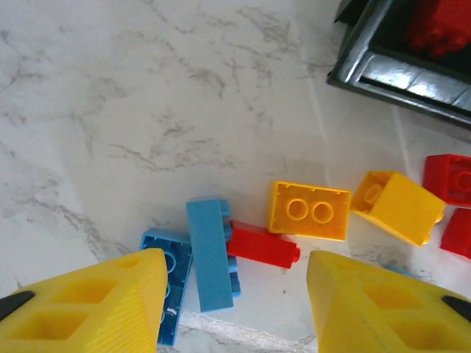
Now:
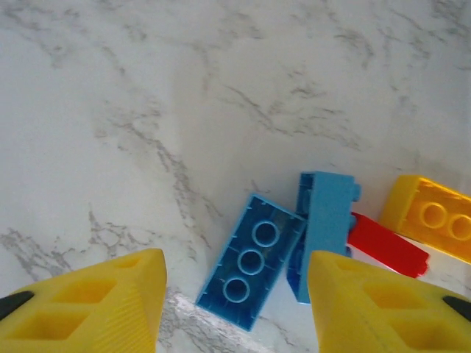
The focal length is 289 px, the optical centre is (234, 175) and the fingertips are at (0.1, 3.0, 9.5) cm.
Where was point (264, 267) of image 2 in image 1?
[171, 289]
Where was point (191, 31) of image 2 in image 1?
[64, 104]
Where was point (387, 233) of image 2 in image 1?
[259, 236]
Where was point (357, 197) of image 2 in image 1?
[225, 213]
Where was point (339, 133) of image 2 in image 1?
[214, 157]
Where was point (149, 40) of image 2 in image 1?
[29, 121]
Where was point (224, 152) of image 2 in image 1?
[121, 200]
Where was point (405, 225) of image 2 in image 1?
[275, 224]
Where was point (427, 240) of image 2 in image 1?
[297, 230]
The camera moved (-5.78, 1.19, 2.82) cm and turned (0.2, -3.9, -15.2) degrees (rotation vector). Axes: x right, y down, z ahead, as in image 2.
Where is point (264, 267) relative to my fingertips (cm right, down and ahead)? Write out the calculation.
In image 1: (171, 289)
Lens distortion: small
With the camera's turn undone = (171, 289) rotated by (-0.2, 3.9, 15.2) degrees = (164, 271)
Parallax in x = 164 - 264 = -100 px
Pixels from centre = 164 - 234 = -70 px
Depth = (focal length · move right - pixels from centre · move ahead) / parallax = (289 · (-5.78) - (-70) · 2.82) / (-100) = (-1670.42 - (-197.4)) / (-100) = -1473.02 / (-100) = 14.7 cm
Right of the camera = (x - centre x) · depth / focal length = (264 - 234) · 14.7 / 289 = 1.5 cm
Down from the camera = (y - centre y) · depth / focal length = (267 - 175) · 14.7 / 289 = 4.7 cm
Offset = (right, down, depth) - fingertips = (1.5, 4.7, 14.7) - (0.1, 3.0, 9.5) = (1.4, 1.7, 5.2) cm
Between the fingers? no
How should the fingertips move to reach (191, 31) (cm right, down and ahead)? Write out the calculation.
In image 1: (64, 104)
Lens distortion: small
With the camera's turn undone = (64, 104) rotated by (-0.2, 3.9, 15.2) degrees = (113, 69)
Parallax in x = 113 - 191 = -78 px
Pixels from centre = 113 - 234 = -121 px
Depth = (focal length · move right - pixels from centre · move ahead) / parallax = (289 · (-5.78) - (-121) · 2.82) / (-78) = (-1670.42 - (-341.22)) / (-78) = -1329.2 / (-78) = 17.0 cm
Right of the camera = (x - centre x) · depth / focal length = (191 - 234) · 17.0 / 289 = -2.5 cm
Down from the camera = (y - centre y) · depth / focal length = (31 - 175) · 17.0 / 289 = -8.5 cm
Offset = (right, down, depth) - fingertips = (-2.5, -8.5, 17.0) - (0.1, 3.0, 9.5) = (-2.6, -11.5, 7.5) cm
Between the fingers? no
